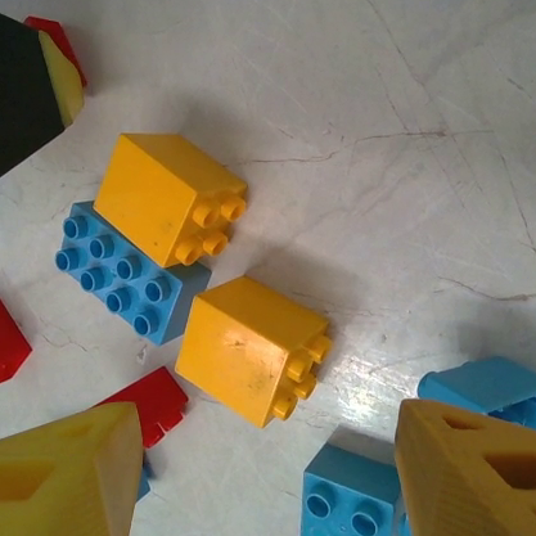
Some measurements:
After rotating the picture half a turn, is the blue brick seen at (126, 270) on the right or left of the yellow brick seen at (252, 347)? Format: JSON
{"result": "right"}
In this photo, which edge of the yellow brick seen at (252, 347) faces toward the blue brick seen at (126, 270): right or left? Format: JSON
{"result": "left"}
